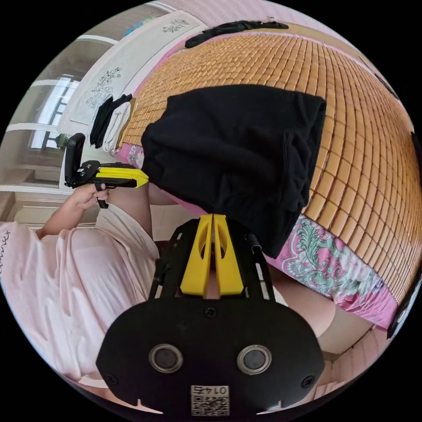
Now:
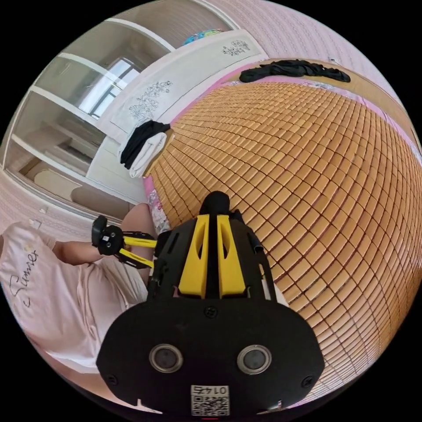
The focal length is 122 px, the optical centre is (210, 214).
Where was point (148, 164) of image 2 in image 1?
[119, 134]
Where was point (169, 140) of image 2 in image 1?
[133, 109]
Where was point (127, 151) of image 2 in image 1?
[95, 130]
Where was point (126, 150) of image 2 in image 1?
[94, 130]
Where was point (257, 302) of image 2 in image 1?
on the gripper
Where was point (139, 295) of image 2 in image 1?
[146, 248]
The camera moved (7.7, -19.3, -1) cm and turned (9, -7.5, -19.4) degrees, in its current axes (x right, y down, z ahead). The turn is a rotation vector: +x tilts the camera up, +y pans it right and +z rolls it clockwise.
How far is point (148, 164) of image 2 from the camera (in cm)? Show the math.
In image 1: (119, 134)
Lens distortion: too large to triangulate
Depth ≈ 58.7 cm
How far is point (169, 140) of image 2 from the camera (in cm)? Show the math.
In image 1: (133, 109)
Lens distortion: too large to triangulate
Depth ≈ 58.9 cm
